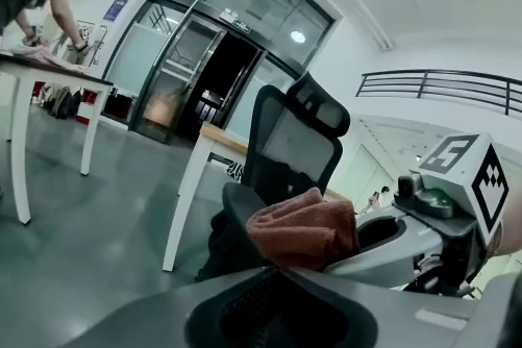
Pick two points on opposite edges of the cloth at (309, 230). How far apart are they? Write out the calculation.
Actual size ~ 7.9 cm
Endpoints: (260, 251), (353, 212)
Size in pixels = sqrt((353 - 260)**2 + (251 - 212)**2) = 101 px
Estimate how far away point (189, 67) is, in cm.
212.5
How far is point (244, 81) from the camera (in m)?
2.594
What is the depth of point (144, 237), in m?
0.763
